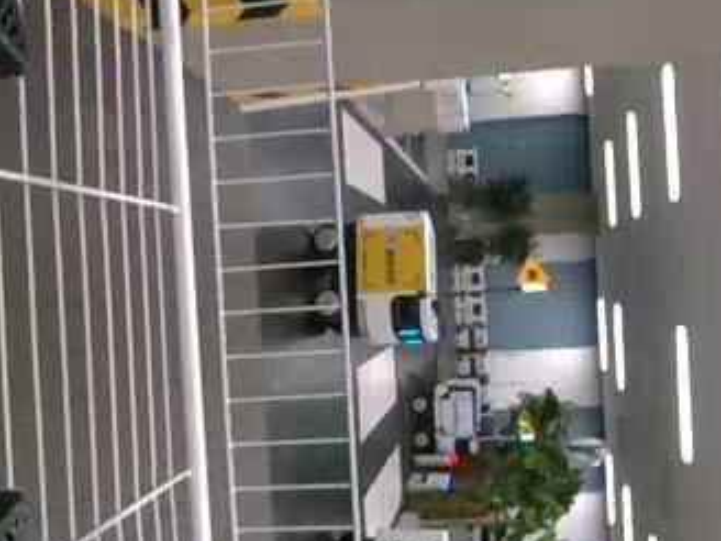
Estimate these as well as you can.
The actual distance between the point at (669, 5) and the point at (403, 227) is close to 3.1 meters.
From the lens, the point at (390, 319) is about 4.8 meters away.
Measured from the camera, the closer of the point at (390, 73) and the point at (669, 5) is the point at (669, 5).
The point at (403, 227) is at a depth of 4.8 meters.
